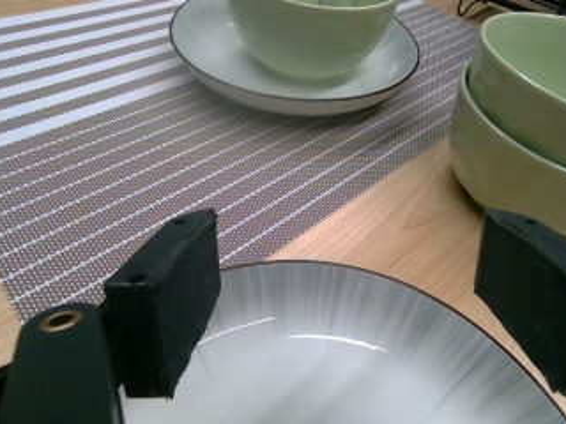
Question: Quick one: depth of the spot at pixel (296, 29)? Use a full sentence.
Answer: The distance from the camera to the spot at pixel (296, 29) is 0.258 metres.

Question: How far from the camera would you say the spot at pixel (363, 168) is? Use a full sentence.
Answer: In camera coordinates, the spot at pixel (363, 168) has a depth of 0.263 metres.

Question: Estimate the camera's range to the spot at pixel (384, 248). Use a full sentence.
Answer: The distance from the camera to the spot at pixel (384, 248) is 0.222 metres.

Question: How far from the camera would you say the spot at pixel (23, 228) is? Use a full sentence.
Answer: From the lens, the spot at pixel (23, 228) is about 0.187 metres away.

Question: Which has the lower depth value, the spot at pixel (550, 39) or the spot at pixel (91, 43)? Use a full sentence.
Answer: Looking at the spot at pixel (550, 39) and the spot at pixel (91, 43), what sits nearer the lens is the spot at pixel (550, 39).

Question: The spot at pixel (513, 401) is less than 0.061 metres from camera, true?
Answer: nope

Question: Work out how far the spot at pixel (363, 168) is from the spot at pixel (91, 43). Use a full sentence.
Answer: A string stretched from the spot at pixel (363, 168) to the spot at pixel (91, 43) would measure 0.245 metres.

